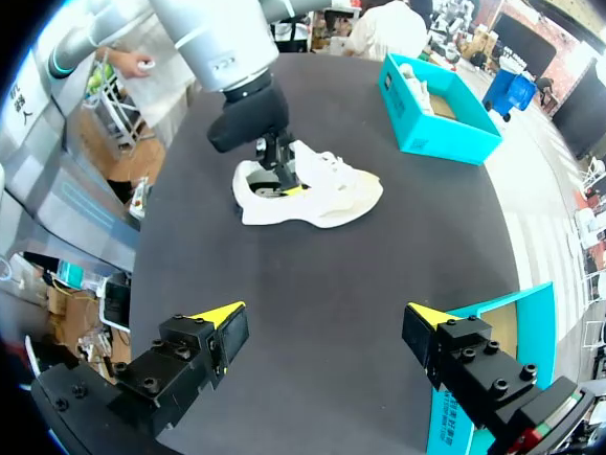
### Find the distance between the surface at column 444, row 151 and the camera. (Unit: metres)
The depth is 0.483 m.

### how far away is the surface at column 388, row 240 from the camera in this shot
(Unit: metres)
About 0.423 m.

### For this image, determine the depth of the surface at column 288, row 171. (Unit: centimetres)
Approximately 29.5 cm.

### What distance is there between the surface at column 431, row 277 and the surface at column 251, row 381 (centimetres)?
Approximately 40.8 cm.

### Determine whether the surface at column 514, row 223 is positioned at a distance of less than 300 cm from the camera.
Yes.

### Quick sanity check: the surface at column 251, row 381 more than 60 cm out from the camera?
No.

